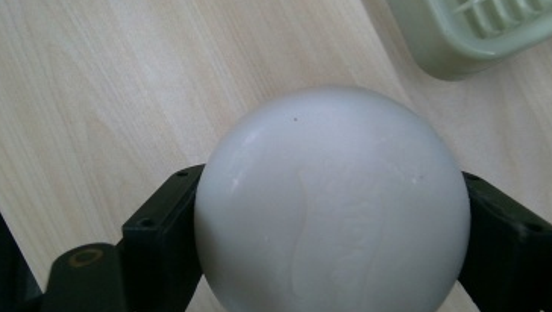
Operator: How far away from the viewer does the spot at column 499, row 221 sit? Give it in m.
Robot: around 0.069 metres
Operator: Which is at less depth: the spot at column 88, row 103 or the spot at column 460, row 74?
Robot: the spot at column 460, row 74
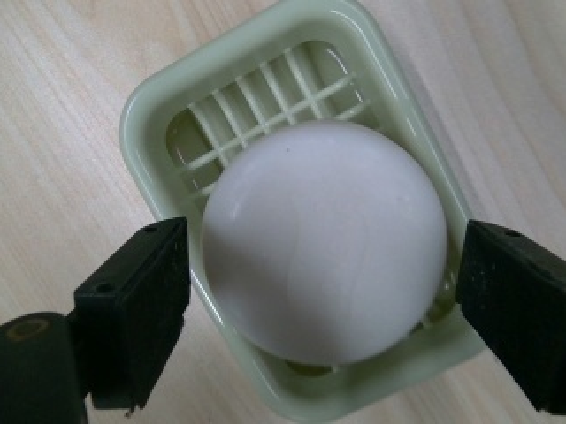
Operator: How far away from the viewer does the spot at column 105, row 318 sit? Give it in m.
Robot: around 0.064 metres
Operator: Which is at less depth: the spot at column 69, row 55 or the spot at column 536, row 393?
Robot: the spot at column 536, row 393
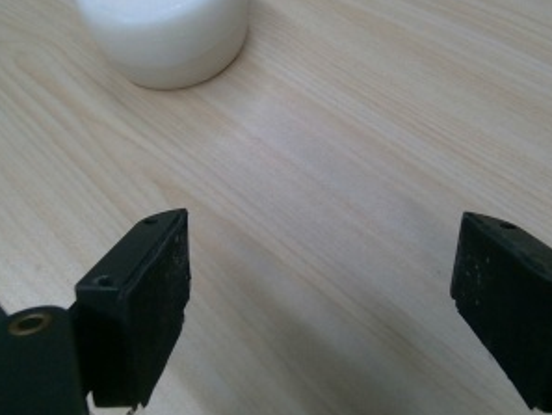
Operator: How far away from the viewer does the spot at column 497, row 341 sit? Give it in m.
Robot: around 0.081 metres
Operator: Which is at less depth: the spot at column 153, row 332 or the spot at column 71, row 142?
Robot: the spot at column 153, row 332
